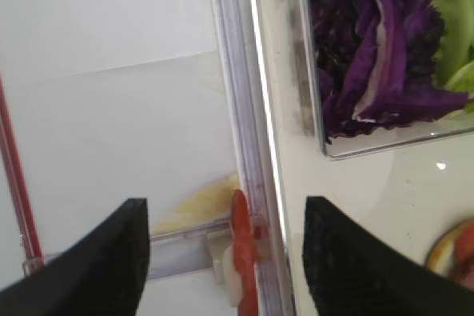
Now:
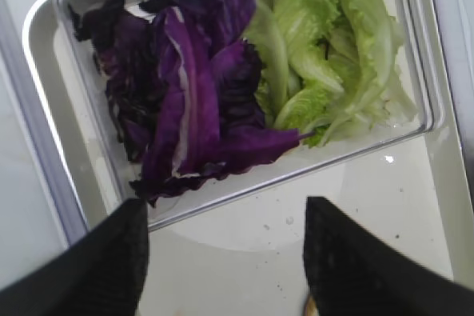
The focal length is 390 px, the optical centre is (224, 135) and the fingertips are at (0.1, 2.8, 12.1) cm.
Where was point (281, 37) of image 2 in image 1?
[471, 7]
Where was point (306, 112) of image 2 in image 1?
out of view
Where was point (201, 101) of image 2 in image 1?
[393, 55]
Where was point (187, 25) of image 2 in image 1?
out of view
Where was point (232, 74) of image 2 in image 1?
[419, 36]
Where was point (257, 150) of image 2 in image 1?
[427, 107]
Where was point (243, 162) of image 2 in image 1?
[412, 116]
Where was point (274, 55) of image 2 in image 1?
[460, 23]
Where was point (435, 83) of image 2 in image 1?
out of view
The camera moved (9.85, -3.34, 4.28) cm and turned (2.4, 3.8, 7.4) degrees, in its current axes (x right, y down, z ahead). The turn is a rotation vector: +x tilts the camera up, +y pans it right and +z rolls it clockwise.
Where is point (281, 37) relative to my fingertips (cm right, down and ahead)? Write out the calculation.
Match in image 1: (471, 7)
Lens distortion: small
Without the rotation = (471, 7) rotated by (-2.4, -3.8, -7.4) degrees = (417, 2)
Parallax in x = 417 - 281 = 136 px
Pixels from centre = 417 - 224 = 193 px
Depth = (focal length · move right - pixels from centre · move ahead) / parallax = (390 · 9.85 - 193 · 4.28) / 136 = (3841.5 - 826.04) / 136 = 3015.46 / 136 = 22.2 cm
Right of the camera = (x - centre x) · depth / focal length = (281 - 224) · 22.2 / 390 = 3.2 cm
Down from the camera = (y - centre y) · depth / focal length = (37 - 135) · 22.2 / 390 = -5.6 cm
From the fingertips = (right, down, depth) - fingertips = (3.2, -5.6, 22.2) - (0.1, 2.8, 12.1) = (3.1, -8.4, 10.1) cm
Between the fingers? no
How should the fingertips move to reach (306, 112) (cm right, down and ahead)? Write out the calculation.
Match in image 1: out of view, so can't triangulate
Depth by eye ≈ 24.1 cm
Right of the camera = (x - centre x) · depth / focal length = (306 - 224) · 24.1 / 390 = 5.1 cm
Down from the camera = (y - centre y) · depth / focal length = (112 - 135) · 24.1 / 390 = -1.4 cm
From the fingertips = (right, down, depth) - fingertips = (5.1, -1.4, 24.1) - (0.1, 2.8, 12.1) = (5.0, -4.2, 12.0) cm
Between the fingers? no
